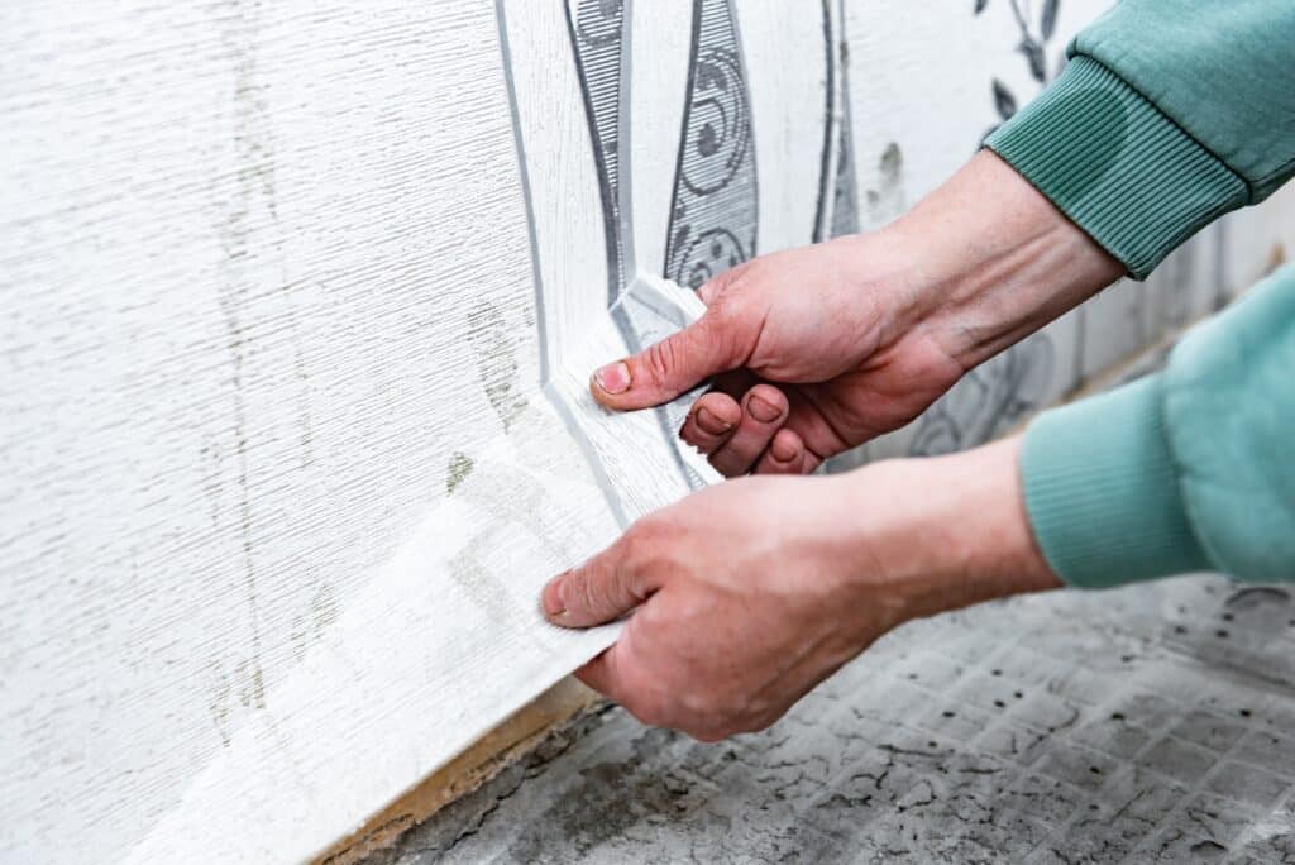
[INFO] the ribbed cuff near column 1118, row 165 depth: 765mm
